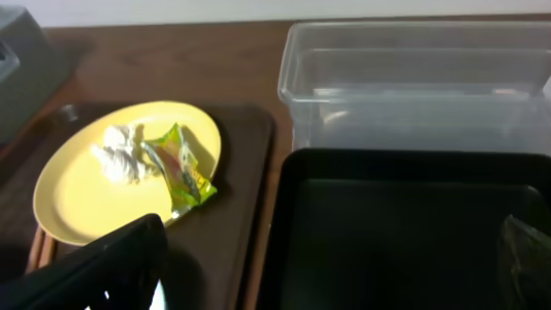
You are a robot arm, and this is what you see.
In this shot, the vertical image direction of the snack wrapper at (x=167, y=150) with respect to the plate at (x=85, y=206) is up.
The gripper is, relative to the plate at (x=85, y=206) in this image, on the right.
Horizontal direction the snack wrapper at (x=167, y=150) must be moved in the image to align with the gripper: right.
